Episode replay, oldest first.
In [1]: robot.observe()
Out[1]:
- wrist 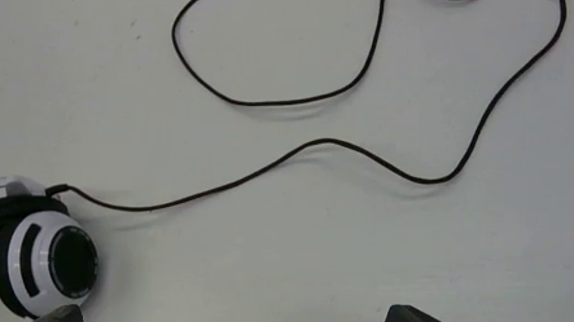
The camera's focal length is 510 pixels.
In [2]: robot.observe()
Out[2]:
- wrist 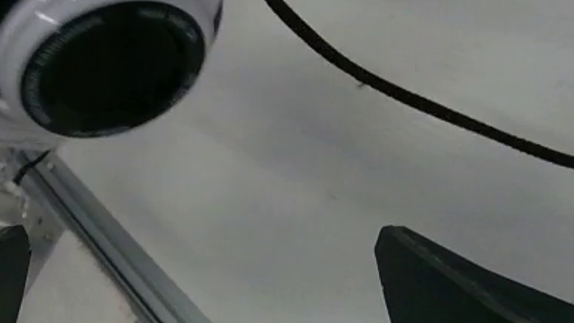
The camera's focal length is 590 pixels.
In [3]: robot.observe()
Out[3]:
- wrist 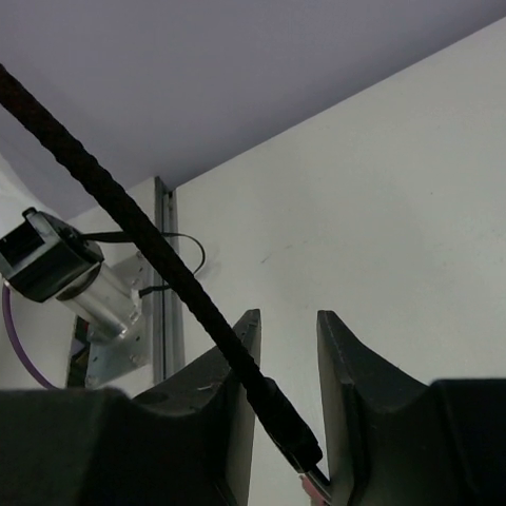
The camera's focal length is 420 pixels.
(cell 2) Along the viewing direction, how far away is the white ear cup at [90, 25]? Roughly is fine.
Roughly 8 inches
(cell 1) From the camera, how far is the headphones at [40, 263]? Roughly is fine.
Roughly 17 inches
